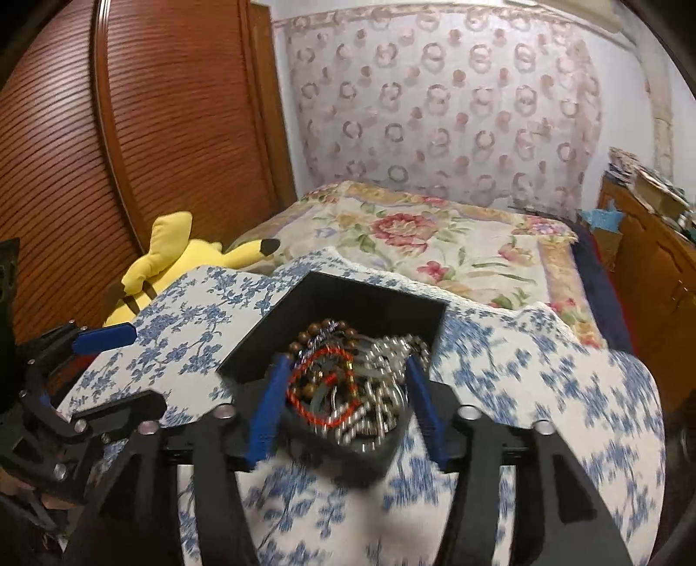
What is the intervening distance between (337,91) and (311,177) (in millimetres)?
794

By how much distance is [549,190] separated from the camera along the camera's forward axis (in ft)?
4.523

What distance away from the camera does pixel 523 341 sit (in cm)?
21.8

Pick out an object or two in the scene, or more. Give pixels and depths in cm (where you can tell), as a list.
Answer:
- black box (370, 305): 23.1 cm
- ribbed wooden door (152, 131): 57.8 cm
- red cord bracelet (322, 392)

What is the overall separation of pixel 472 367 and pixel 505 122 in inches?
73.31

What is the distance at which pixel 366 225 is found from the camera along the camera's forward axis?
1058 mm

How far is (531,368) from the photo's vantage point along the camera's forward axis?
0.195m

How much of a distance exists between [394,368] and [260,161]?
4.011 feet

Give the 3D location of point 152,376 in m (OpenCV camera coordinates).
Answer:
(-0.215, 0.092, 0.230)

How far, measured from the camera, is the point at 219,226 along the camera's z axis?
978 mm

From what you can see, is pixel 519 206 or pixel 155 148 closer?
pixel 155 148

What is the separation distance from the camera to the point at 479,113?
132.3cm

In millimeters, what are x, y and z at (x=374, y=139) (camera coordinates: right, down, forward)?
(209, -1140, 1744)

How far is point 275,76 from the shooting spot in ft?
4.884

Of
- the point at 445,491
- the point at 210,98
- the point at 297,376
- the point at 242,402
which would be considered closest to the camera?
the point at 242,402

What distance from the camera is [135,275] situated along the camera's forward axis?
1.524 ft

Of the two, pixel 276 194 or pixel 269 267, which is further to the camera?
pixel 276 194

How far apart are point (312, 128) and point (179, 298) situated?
6.630 ft
